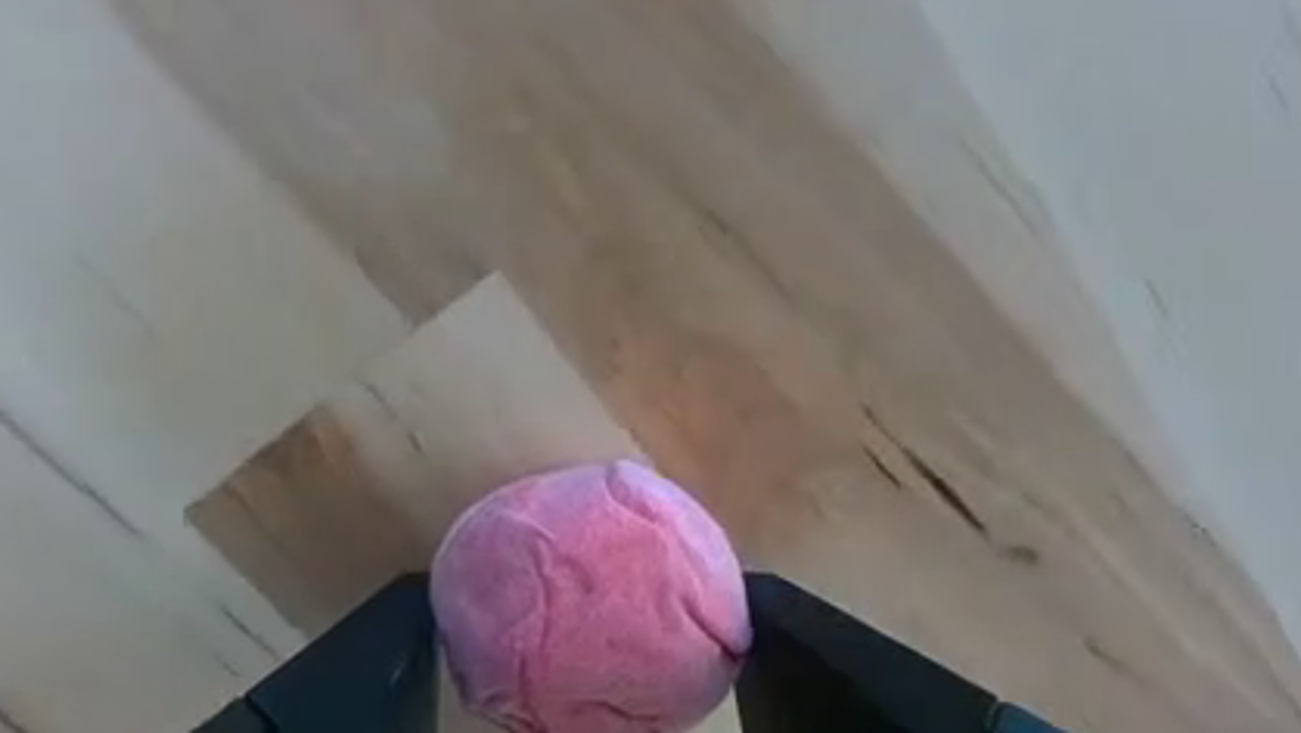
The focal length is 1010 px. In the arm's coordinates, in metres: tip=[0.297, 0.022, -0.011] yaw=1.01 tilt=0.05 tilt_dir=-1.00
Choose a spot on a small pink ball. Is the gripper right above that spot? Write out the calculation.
Small pink ball: at (591, 604)
Where the gripper would land: (607, 626)
Offset right in the picture ≈ -0.002 m
Offset up in the picture ≈ 0.011 m
Picture right, in the arm's axes = (cos(yaw), sin(yaw)) = (cos(1.01), sin(1.01)) = (0.532, 0.847)
Picture up, in the arm's axes = (-sin(yaw), cos(yaw)) = (-0.847, 0.532)
Move = offset right × picture right + offset up × picture up = -0.002 × (0.532, 0.847) + 0.011 × (-0.847, 0.532) = (-0.010, 0.004) m
Target = tip + move = (0.297, 0.022) + (-0.010, 0.004) = (0.287, 0.026) m
Length of the move = √((-0.010)² + 0.004²) = 0.011 m
Lined up (within 0.02 m)? 0.011 < 0.02, so yes
